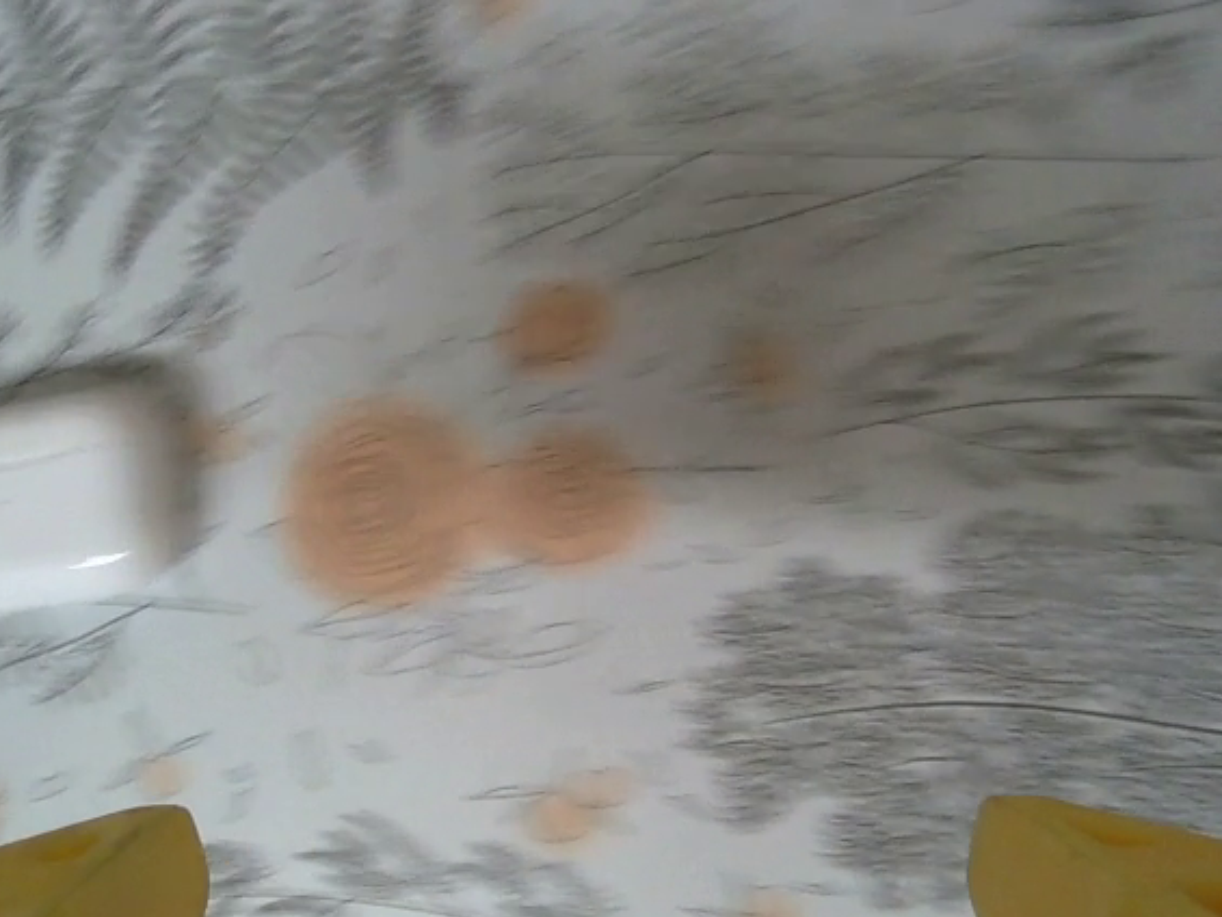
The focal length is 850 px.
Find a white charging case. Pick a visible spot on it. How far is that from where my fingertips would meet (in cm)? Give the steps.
Where the fingertips would meet: pixel (588, 840), depth ≈ 9.3 cm
White charging case: pixel (35, 502), depth ≈ 18.3 cm
Ahead = object depth - fingertip depth = 18.3 - 9.3 = 9.0 cm
Right of the fingertips ≈ -11.9 cm
Down from the fingertips ≈ -3.9 cm
Distance = sqrt(ahead^2 + right^2 + down^2) = sqrt(9.0^2 + (-11.9)^2 + (-3.9)^2) = 15.4 cm
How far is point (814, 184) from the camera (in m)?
0.19
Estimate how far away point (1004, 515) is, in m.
0.18
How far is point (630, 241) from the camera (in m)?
0.19
